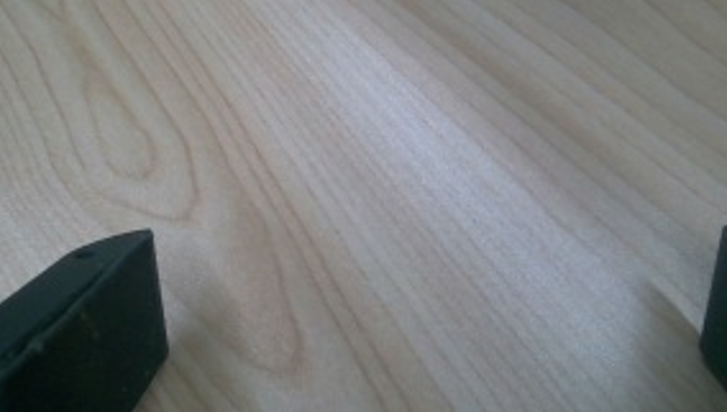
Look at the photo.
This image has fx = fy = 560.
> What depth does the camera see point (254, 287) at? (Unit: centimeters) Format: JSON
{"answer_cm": 10.0}
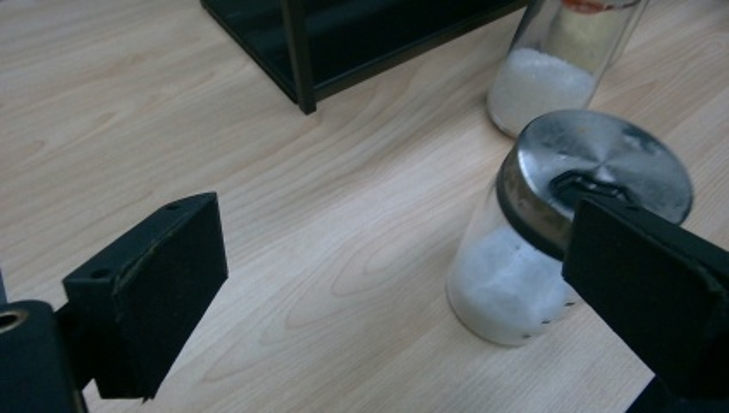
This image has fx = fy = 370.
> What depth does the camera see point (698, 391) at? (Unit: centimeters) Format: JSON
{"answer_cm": 6.2}
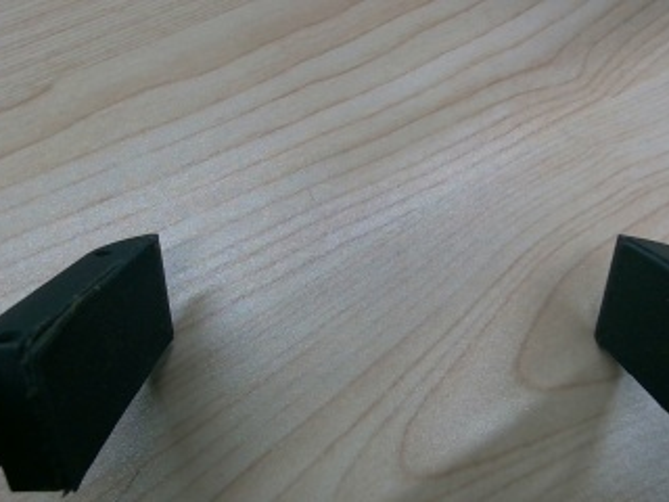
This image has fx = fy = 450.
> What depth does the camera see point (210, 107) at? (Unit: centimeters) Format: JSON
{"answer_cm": 15.6}
